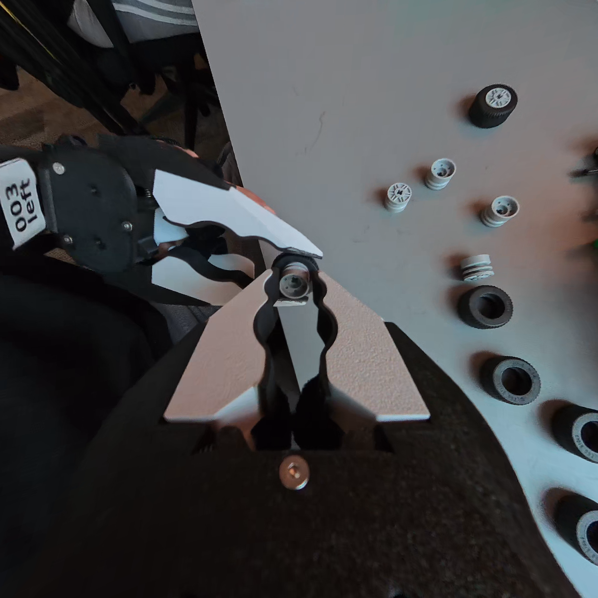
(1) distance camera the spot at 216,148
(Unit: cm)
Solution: Around 112 cm
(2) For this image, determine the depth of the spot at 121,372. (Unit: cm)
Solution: Around 26 cm
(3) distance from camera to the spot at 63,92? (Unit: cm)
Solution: Around 57 cm
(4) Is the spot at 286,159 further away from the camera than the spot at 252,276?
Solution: Yep
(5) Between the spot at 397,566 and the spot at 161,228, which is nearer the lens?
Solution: The spot at 397,566
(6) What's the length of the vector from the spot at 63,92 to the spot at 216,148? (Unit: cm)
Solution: Around 61 cm
